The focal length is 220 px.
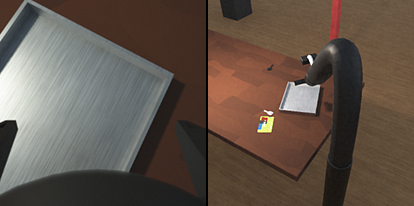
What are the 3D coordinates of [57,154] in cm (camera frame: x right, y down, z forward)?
(-4.0, 4.5, 19.1)

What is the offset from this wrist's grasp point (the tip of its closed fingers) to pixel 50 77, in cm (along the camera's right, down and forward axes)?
(-4.7, -3.4, 10.0)

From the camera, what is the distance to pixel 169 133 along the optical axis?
20.8cm

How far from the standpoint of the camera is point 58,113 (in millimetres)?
199

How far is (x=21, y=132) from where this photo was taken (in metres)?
0.192

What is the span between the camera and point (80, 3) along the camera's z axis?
227 mm

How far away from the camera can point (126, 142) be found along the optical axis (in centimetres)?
19.9

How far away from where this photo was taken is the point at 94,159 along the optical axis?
193 millimetres

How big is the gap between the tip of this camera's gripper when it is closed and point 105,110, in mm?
99

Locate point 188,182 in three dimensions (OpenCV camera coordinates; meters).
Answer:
(0.077, 0.072, 0.200)

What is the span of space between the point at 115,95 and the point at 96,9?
0.305 feet

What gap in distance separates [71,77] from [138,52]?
7.2cm

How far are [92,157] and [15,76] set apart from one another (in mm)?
103

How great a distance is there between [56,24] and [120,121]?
0.114 m

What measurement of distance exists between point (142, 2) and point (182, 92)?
0.105 metres

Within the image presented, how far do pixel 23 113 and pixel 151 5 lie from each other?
171 mm

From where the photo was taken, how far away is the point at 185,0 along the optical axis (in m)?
0.239

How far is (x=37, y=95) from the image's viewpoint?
20.0 cm

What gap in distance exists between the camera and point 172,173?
20.0 centimetres

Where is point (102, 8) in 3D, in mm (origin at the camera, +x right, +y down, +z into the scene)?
(0, -98, 228)
